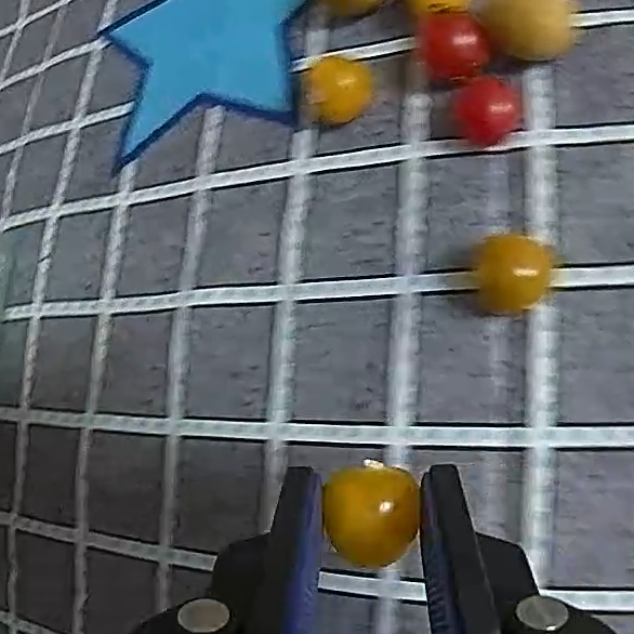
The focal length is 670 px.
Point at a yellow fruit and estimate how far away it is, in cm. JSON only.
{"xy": [368, 502], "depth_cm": 12.3}
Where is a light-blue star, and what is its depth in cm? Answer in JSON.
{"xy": [211, 43], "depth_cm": 25.0}
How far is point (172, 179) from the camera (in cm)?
24.0
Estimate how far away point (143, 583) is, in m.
0.206
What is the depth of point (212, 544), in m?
0.200
